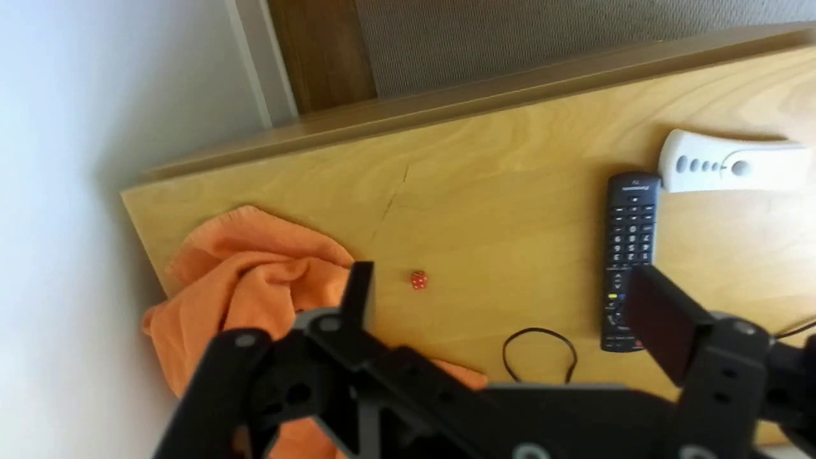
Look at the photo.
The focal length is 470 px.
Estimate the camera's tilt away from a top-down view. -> About 22°.
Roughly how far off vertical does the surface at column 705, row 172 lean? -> About 87°.
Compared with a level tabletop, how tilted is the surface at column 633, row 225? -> About 6°.
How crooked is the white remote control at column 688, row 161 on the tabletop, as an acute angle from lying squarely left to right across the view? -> About 0°.
